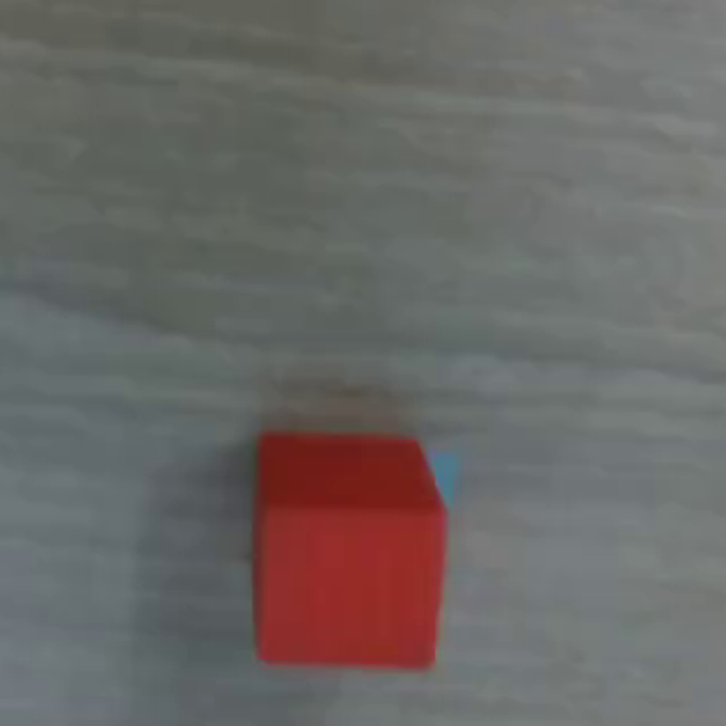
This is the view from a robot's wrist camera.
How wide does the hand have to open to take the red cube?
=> 26 mm
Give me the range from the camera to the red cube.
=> 195 mm
